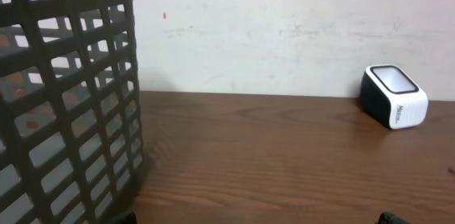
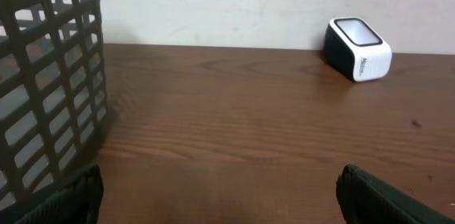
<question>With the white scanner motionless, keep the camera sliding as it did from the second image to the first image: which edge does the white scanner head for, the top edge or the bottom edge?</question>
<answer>the bottom edge</answer>
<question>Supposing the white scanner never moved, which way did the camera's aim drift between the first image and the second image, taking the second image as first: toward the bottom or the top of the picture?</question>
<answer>the top</answer>
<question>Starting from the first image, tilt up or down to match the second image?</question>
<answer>down</answer>
